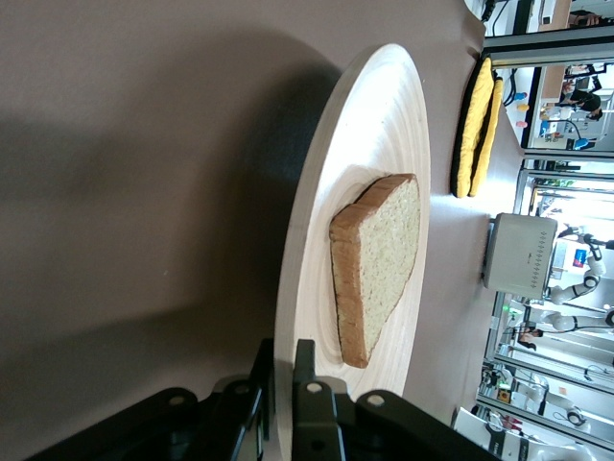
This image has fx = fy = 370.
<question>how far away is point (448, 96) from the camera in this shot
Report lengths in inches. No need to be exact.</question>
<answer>21</answer>
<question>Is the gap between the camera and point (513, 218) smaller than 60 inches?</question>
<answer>yes</answer>
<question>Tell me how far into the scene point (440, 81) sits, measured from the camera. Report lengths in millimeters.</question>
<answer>484</answer>
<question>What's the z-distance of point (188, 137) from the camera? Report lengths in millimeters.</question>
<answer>173</answer>
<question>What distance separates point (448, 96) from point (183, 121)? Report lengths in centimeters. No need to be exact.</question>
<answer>46</answer>
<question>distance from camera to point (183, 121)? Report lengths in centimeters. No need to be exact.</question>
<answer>17</answer>
